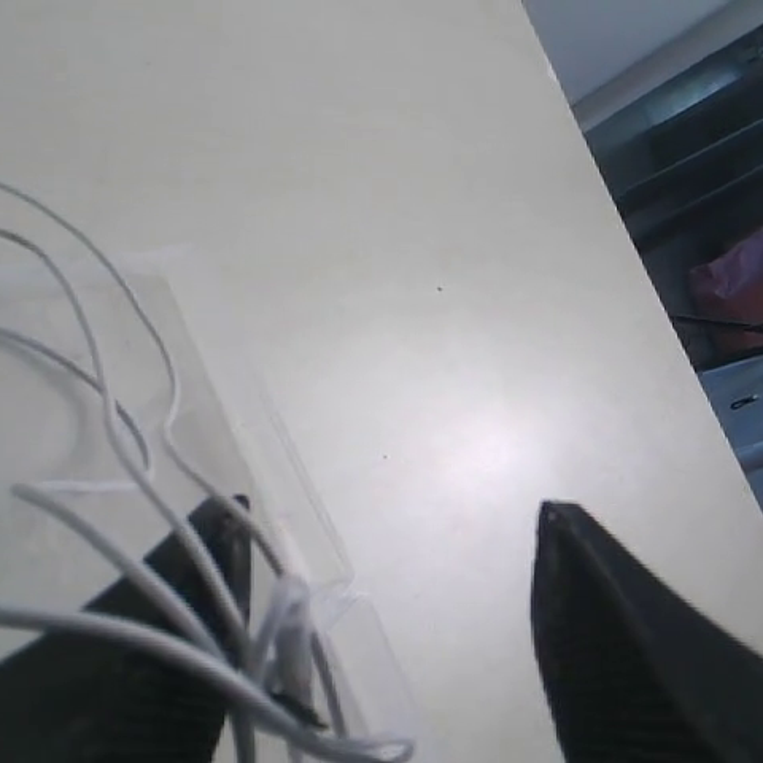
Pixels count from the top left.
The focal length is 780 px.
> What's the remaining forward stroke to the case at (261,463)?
~0.080 metres.
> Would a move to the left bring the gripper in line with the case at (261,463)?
Yes.
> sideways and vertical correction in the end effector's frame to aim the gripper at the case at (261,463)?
Left by 0.037 metres, down by 0.029 metres.
